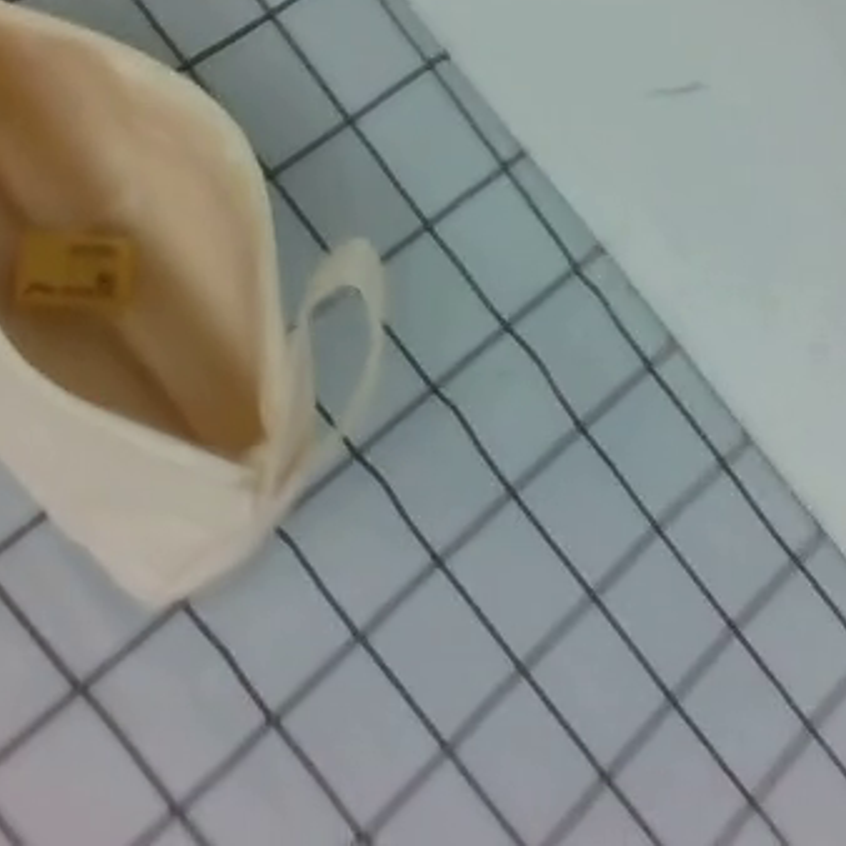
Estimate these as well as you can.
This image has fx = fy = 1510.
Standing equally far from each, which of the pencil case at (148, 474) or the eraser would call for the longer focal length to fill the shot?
the eraser
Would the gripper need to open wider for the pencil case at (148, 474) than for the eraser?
yes
